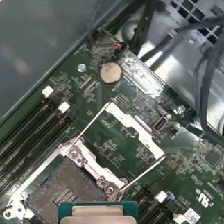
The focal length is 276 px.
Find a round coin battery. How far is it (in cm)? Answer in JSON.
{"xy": [111, 71], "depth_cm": 25.6}
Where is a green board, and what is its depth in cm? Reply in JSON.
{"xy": [223, 195], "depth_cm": 25.1}
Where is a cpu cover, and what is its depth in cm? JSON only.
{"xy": [136, 127], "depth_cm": 25.7}
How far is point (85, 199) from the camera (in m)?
0.248
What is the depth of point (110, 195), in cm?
24.7
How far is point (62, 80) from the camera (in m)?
0.263
